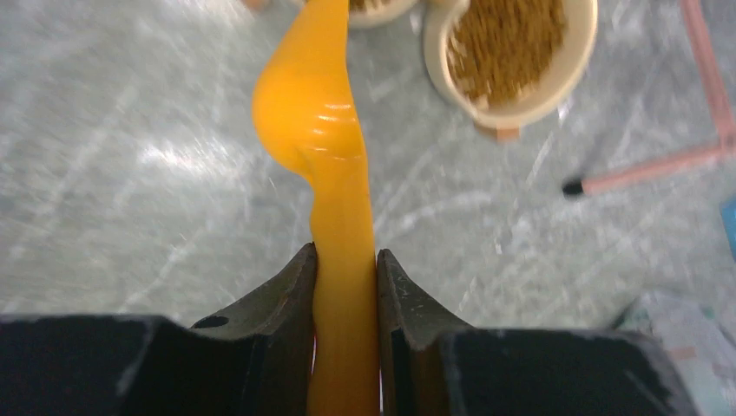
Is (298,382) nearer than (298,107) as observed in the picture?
Yes

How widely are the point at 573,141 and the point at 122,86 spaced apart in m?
0.415

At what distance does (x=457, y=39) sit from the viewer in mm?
286

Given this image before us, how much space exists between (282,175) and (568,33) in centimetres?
26.4

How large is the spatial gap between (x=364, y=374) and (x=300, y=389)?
2.3cm

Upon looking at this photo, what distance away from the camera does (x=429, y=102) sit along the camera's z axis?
0.337 m

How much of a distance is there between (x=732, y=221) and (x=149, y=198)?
2.231 feet

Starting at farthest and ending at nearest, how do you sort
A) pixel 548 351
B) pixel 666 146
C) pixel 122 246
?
pixel 666 146 > pixel 122 246 > pixel 548 351

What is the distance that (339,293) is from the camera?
121mm

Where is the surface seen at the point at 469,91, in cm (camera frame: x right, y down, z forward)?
(8.3, -9.6, 30.1)

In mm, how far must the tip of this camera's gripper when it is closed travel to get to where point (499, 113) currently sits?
214

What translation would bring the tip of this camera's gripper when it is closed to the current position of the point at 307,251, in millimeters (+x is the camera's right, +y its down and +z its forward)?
(-15, -3, -17)

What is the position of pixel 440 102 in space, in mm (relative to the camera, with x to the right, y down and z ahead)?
(67, -98, 340)

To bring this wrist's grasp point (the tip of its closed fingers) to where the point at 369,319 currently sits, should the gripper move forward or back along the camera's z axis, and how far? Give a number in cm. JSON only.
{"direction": "back", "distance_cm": 3.1}

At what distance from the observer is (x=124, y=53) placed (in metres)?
0.271

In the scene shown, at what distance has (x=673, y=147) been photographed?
1.385ft

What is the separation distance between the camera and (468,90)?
0.300 meters

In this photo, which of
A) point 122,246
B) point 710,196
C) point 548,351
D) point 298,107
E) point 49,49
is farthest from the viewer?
point 710,196

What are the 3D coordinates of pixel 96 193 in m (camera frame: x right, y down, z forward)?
(-0.225, -0.014, 0.309)

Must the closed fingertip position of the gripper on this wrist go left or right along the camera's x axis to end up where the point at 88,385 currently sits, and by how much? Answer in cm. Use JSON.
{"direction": "left", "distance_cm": 1.7}

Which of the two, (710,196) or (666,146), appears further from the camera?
(710,196)

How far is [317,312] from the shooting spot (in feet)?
0.394

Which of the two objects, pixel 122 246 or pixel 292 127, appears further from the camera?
pixel 122 246

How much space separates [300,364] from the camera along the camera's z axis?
0.095 metres

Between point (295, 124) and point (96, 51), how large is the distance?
227 mm

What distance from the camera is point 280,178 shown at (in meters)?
0.338

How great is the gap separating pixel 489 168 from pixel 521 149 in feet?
0.121
